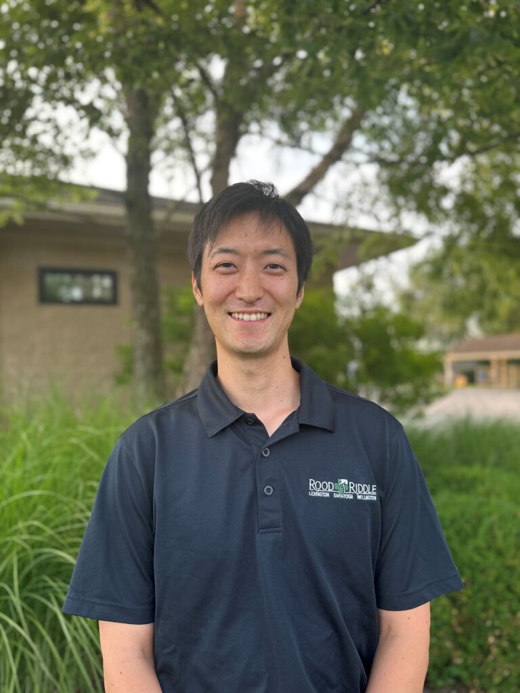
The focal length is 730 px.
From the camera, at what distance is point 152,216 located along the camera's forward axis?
23.6 ft

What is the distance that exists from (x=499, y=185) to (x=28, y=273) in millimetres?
7488

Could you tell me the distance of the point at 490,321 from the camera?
11469 millimetres

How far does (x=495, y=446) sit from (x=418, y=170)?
11.4 feet

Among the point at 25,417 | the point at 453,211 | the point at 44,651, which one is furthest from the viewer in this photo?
the point at 453,211

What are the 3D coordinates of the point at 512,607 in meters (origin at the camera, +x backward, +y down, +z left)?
(-3.91, 1.41, -1.36)

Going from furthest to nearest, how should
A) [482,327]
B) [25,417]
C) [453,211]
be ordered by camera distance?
[482,327]
[453,211]
[25,417]

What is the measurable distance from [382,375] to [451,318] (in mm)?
2098

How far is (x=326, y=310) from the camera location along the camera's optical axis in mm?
10070

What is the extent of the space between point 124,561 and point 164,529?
140 millimetres

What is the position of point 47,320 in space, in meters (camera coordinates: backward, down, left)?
(-12.11, -0.43, 3.54)

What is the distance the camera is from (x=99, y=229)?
11320 millimetres

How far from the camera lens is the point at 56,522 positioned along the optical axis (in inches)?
131

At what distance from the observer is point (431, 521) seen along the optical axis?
1.90m

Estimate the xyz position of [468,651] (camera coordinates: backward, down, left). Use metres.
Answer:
(-3.95, 1.66, -1.13)

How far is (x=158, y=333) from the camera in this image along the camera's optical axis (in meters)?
7.12

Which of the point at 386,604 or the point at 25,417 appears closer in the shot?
the point at 386,604

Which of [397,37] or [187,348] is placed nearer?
[397,37]

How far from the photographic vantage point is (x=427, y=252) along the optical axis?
34.0 ft

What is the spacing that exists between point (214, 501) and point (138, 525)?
207mm

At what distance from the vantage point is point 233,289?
1.97 meters

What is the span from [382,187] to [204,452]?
6255mm

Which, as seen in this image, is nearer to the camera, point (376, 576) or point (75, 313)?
point (376, 576)
